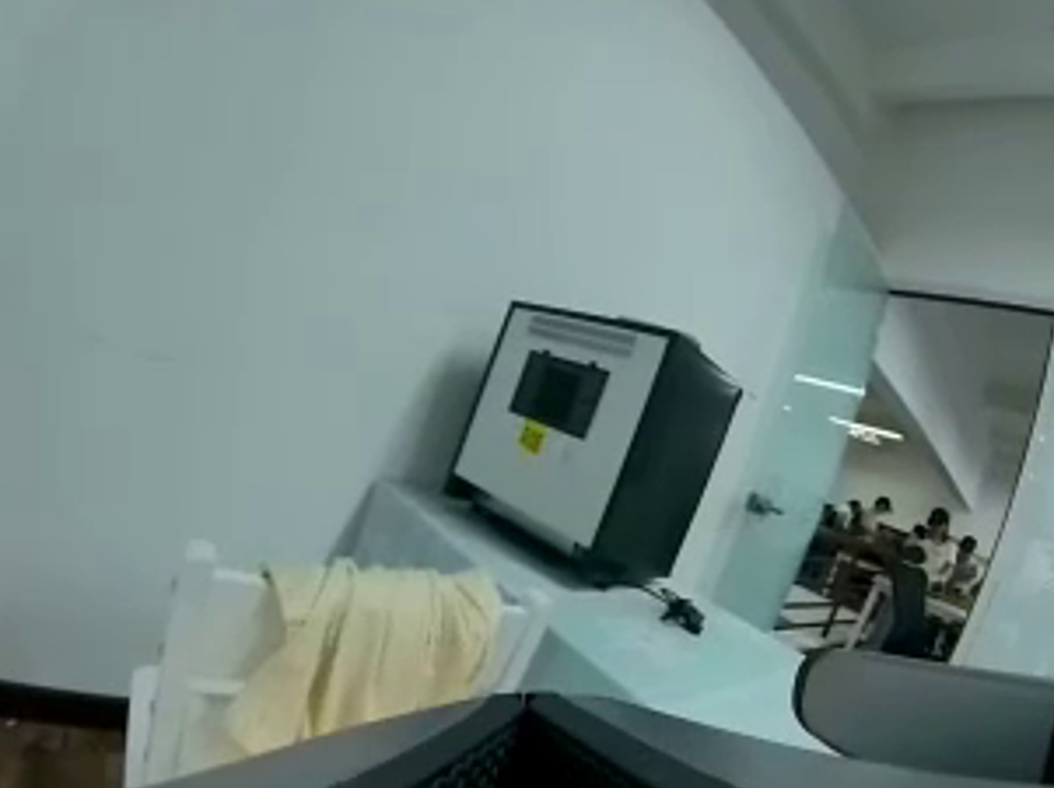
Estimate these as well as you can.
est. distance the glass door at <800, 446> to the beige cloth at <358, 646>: 2360 mm
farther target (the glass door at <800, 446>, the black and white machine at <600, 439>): The glass door
